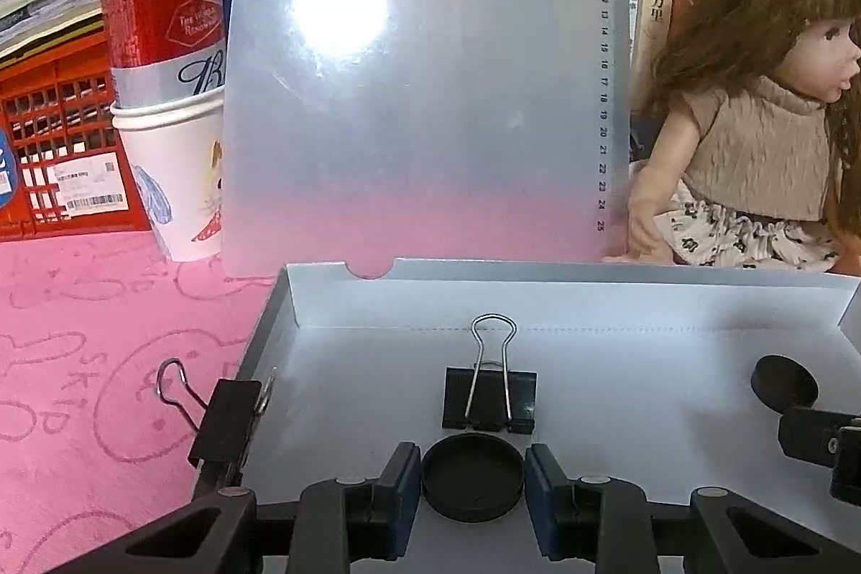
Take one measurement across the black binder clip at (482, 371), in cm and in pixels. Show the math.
Physical span: about 3.3 cm
Opposite edges: (447, 369), (536, 375)
Span in the image = sqrt((536 - 447)^2 + (375 - 369)^2) = 89 px
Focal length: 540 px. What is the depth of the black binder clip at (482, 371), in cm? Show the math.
Depth = focal length * physical span / span in the image = 540 * 3.3 / 89 = 20.0 cm
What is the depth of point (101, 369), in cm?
20.5
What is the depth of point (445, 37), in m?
0.26
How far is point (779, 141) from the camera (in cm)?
26.3
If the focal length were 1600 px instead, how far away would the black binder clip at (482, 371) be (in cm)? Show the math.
Depth = focal length * physical span / span in the image = 1600 * 3.3 / 89 = 59.3 cm
